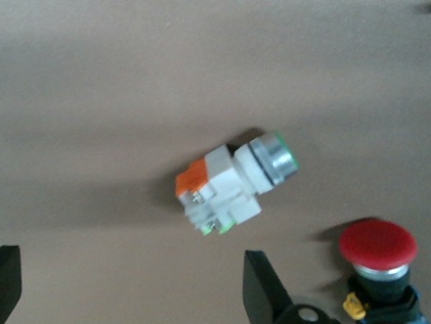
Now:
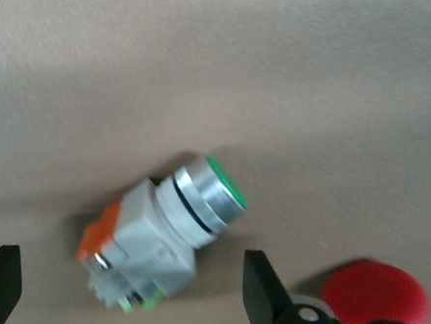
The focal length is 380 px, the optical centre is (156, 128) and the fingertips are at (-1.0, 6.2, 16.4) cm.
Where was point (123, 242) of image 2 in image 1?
[215, 185]
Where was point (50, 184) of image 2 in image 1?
[151, 142]
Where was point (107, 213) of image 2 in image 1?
[193, 167]
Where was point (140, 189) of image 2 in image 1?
[220, 151]
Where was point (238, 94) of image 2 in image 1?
[293, 80]
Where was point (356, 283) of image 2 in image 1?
[365, 232]
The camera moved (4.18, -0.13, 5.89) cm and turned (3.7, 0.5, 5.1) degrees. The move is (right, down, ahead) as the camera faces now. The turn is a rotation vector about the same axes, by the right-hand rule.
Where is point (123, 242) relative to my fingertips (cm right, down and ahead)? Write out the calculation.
Match in image 1: (215, 185)
Lens distortion: small
Corrected for the turn = (215, 185) rotated by (-3.7, -0.5, -5.1) degrees = (218, 205)
Disparity in x = 218 - 123 = 95 px
Pixels from centre = 218 - 156 = 62 px
Depth = (focal length * move right - pixels from centre * move ahead) / disparity = (380 * 4.18 - 62 * 5.89) / 95 = (1588.4 - 365.18) / 95 = 1223.22 / 95 = 12.9 cm
Right of the camera = (x - centre x) * depth / focal length = (123 - 156) * 12.9 / 380 = -1.1 cm
Down from the camera = (y - centre y) * depth / focal length = (242 - 128) * 12.9 / 380 = 3.9 cm
From the fingertips = (right, down, depth) - fingertips = (-1.1, 3.9, 12.9) - (-1.0, 6.2, 16.4) = (-0.1, -2.3, -3.5) cm
Between the fingers? no
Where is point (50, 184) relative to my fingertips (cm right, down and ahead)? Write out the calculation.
Match in image 1: (151, 142)
Lens distortion: small
Corrected for the turn = (151, 142) rotated by (-3.7, -0.5, -5.1) degrees = (150, 167)
Disparity in x = 150 - 50 = 100 px
Pixels from centre = 150 - 156 = -6 px
Depth = (focal length * move right - pixels from centre * move ahead) / disparity = (380 * 4.18 - (-6) * 5.89) / 100 = (1588.4 - (-35.34)) / 100 = 1623.74 / 100 = 16.2 cm
Right of the camera = (x - centre x) * depth / focal length = (50 - 156) * 16.2 / 380 = -4.5 cm
Down from the camera = (y - centre y) * depth / focal length = (184 - 128) * 16.2 / 380 = 2.4 cm
From the fingertips = (right, down, depth) - fingertips = (-4.5, 2.4, 16.2) - (-1.0, 6.2, 16.4) = (-3.5, -3.8, -0.2) cm
Between the fingers? no
